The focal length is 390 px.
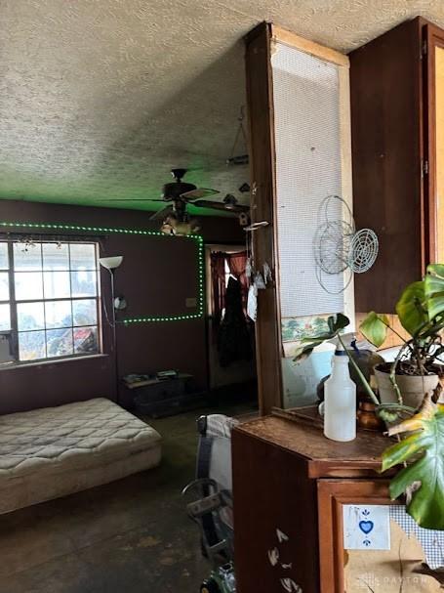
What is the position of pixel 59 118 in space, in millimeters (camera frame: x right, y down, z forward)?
(-884, -963, 2104)

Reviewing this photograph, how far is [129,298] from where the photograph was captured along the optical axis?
4832mm

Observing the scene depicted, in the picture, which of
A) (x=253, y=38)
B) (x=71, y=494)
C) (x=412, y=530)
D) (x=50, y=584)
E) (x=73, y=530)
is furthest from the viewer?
(x=71, y=494)

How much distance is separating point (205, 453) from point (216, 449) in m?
0.09

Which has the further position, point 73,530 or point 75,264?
point 75,264

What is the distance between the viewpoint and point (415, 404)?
96 centimetres

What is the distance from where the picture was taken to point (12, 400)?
414cm

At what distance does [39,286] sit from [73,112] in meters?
2.79

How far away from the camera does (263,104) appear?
4.64 ft

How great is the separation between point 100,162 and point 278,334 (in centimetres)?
220

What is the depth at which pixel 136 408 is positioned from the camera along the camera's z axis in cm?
478

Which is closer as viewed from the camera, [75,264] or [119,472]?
[119,472]

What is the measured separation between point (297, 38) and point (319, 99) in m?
0.23

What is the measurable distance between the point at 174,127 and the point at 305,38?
1.00 m

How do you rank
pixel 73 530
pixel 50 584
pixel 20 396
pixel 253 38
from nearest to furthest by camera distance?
pixel 253 38 → pixel 50 584 → pixel 73 530 → pixel 20 396

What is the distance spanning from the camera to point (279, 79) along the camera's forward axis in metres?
1.42

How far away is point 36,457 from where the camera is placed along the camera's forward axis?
2.94 meters

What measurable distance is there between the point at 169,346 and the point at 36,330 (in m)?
1.62

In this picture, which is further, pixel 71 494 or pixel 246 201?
pixel 246 201

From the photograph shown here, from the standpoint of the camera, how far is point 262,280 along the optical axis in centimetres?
143

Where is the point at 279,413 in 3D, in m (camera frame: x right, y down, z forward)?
(0.18, 0.37, 1.22)

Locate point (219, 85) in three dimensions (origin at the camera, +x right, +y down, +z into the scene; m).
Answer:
(-0.01, -0.97, 1.78)

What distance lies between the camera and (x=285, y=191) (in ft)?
4.69
